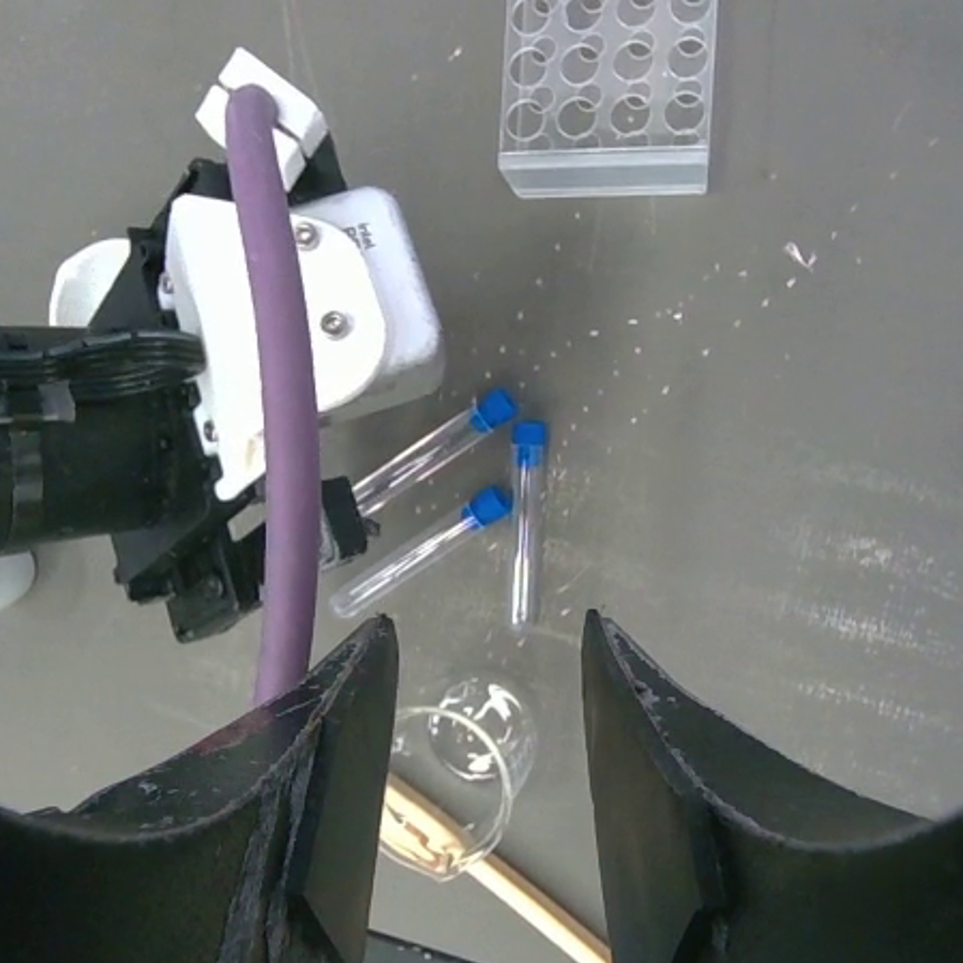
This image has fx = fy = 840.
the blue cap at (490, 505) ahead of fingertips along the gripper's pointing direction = 14.2 centimeters
